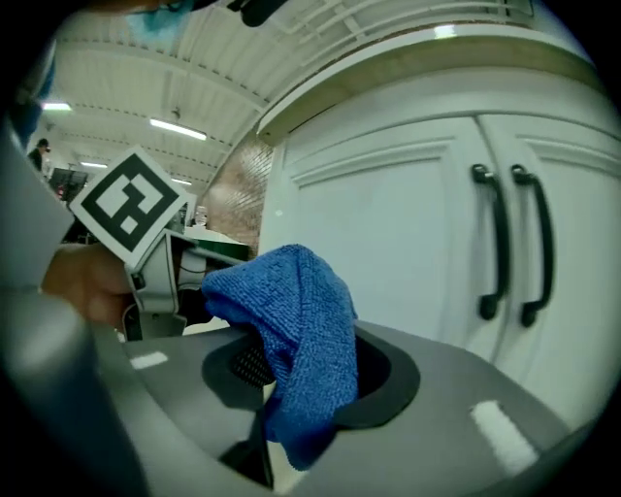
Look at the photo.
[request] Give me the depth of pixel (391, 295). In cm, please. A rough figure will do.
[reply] Approximately 12 cm
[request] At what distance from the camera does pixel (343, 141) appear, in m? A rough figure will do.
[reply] Approximately 0.17 m
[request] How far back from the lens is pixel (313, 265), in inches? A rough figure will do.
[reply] Approximately 3 in
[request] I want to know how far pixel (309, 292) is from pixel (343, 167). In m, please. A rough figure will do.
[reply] Approximately 0.17 m
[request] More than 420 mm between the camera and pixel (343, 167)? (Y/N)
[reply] N
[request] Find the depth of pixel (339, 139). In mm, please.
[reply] Approximately 176 mm
